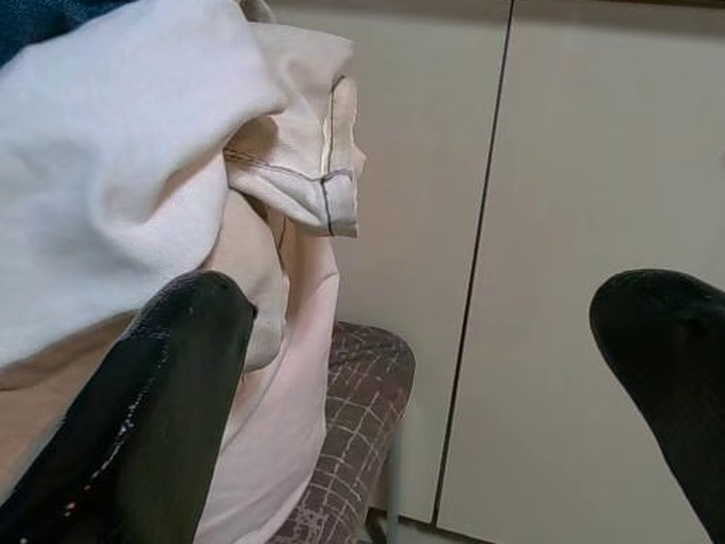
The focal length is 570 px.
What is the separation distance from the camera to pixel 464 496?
74.2cm

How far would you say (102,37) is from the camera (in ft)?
0.563

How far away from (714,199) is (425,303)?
26.9 cm

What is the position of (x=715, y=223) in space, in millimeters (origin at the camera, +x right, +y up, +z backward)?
(275, 38, -430)

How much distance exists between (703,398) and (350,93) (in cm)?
22.5

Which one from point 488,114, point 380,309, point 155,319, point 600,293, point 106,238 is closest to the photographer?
point 155,319

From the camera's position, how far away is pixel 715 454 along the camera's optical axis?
0.239ft

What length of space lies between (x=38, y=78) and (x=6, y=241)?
0.048 m

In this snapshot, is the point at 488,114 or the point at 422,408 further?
the point at 422,408

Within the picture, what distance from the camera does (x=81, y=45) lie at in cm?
17.0

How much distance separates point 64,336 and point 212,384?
0.104 m

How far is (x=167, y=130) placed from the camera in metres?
0.165

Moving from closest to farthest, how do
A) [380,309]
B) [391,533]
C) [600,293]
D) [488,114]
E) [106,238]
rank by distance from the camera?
1. [600,293]
2. [106,238]
3. [488,114]
4. [380,309]
5. [391,533]

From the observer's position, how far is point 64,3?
0.187 meters

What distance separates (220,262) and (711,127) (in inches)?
14.87

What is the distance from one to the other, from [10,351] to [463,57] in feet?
1.209

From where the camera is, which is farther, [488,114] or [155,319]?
[488,114]

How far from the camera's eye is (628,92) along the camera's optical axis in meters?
0.403

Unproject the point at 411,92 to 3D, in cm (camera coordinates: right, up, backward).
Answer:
(3.9, 14.5, -45.6)

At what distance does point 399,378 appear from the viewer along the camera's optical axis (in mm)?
569

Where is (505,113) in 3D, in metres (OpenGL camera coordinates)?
(0.112, 0.124, -0.441)

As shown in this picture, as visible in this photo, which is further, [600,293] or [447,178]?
[447,178]

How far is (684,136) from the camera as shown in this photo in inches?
15.94
